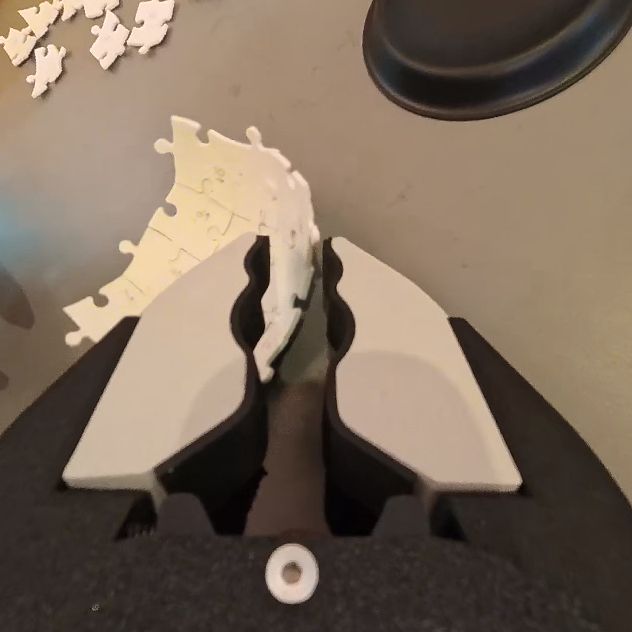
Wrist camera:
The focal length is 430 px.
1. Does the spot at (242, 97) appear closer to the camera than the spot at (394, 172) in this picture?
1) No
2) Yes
1
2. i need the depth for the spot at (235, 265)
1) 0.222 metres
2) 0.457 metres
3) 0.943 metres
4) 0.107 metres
4
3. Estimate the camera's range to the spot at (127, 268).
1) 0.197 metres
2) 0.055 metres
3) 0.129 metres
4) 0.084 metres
1
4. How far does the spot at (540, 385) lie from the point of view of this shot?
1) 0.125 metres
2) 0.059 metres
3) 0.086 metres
1
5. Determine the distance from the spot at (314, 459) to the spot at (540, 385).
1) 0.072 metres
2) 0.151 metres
1
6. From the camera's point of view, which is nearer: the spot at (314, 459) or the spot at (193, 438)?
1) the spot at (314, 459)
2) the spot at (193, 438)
2
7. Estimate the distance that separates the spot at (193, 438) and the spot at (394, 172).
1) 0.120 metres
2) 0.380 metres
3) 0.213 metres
1
